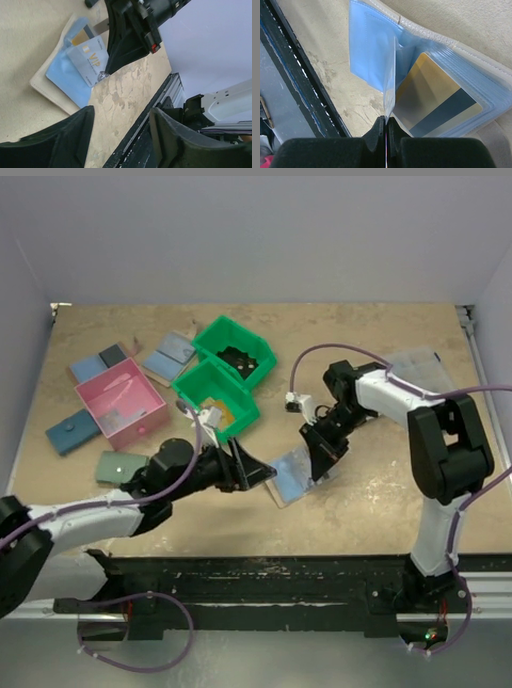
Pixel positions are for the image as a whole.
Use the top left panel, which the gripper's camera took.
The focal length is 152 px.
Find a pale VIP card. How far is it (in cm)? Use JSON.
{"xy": [86, 59], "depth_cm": 22.7}
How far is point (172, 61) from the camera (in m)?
0.706
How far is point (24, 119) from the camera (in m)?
0.187
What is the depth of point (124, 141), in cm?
33.6
